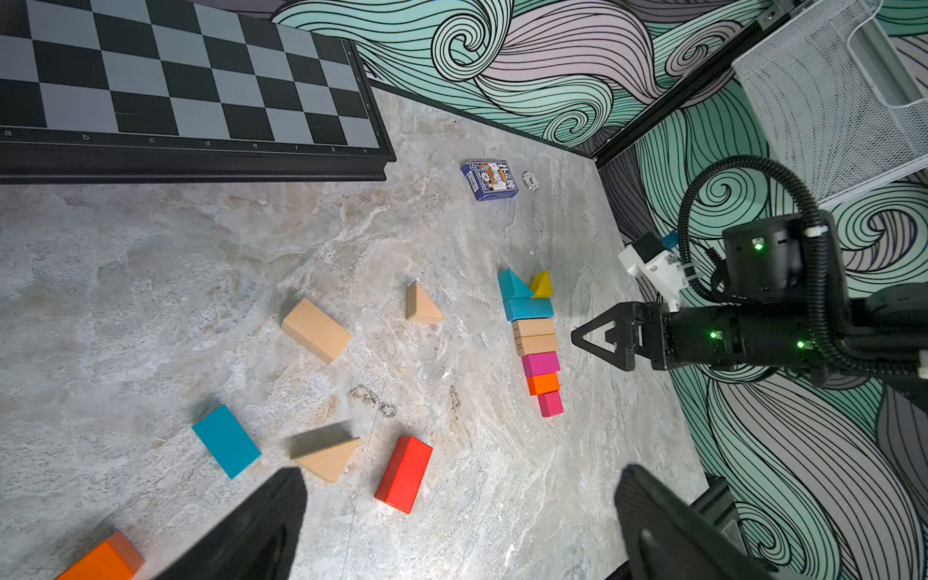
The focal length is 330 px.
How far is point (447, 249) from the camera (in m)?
0.465
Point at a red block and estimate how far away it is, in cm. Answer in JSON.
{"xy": [404, 471], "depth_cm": 31.3}
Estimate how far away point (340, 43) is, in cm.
42.7
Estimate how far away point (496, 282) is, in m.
0.494
